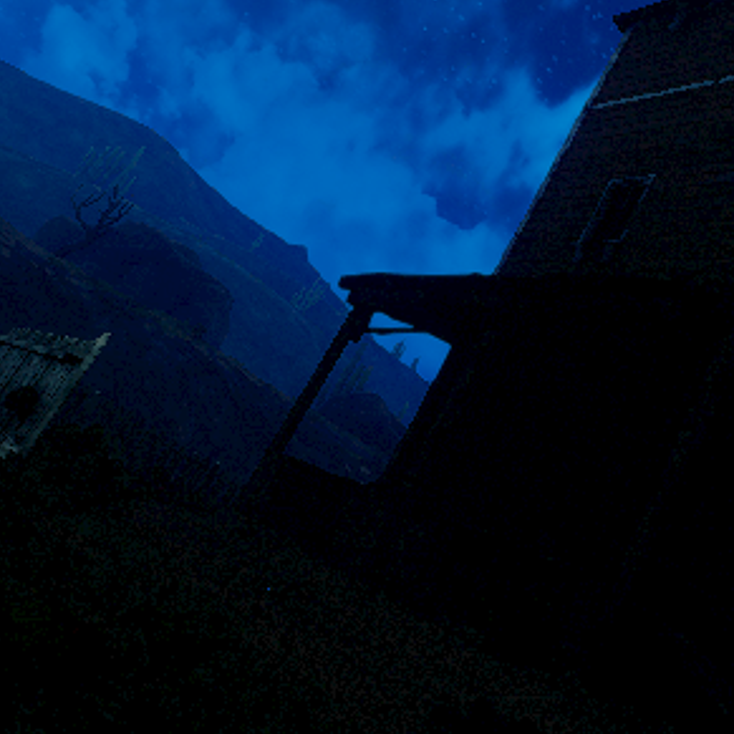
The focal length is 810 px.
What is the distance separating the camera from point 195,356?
99.2 ft

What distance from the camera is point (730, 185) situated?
10467 millimetres

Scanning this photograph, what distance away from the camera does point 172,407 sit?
2731cm

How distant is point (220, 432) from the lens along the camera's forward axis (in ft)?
93.8

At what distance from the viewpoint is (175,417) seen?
27.2m

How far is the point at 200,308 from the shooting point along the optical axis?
41058 mm

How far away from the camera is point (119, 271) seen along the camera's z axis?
136ft

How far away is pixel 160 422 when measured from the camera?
1044 inches

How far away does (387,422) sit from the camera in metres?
40.6
